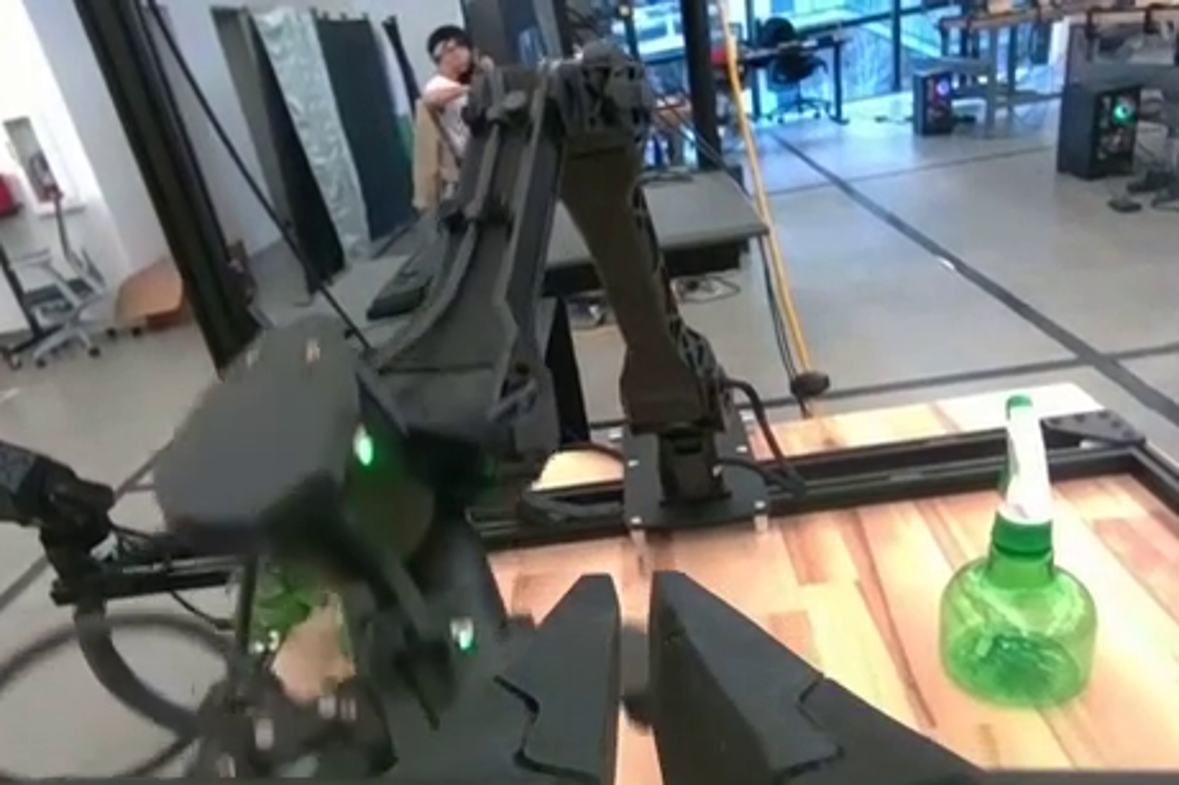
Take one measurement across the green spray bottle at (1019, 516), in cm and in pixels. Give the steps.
Real size ≈ 18.5 cm
Edges: (1019, 397), (1019, 704)
Size in the image = 704 - 397 = 307 px
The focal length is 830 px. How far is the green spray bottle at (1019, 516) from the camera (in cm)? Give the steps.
Depth = focal length * real size / size in the image = 830 * 18.5 / 307 = 50.0 cm
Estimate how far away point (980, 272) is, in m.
3.552
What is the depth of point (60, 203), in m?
5.285
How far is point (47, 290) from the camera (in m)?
5.372
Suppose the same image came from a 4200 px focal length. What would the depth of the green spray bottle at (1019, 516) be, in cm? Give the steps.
Depth = focal length * real size / size in the image = 4200 * 18.5 / 307 = 253.1 cm
